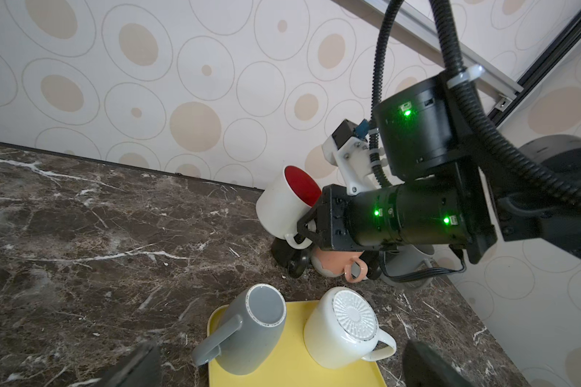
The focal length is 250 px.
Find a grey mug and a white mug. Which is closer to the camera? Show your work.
Grey mug: pixel (242, 341), depth ~ 28.0 cm
White mug: pixel (342, 333), depth ~ 32.4 cm
Depths: 28.0 < 32.4
Closer to the camera: grey mug
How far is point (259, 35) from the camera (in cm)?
44.9
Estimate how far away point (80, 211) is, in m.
0.393
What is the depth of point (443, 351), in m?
0.500
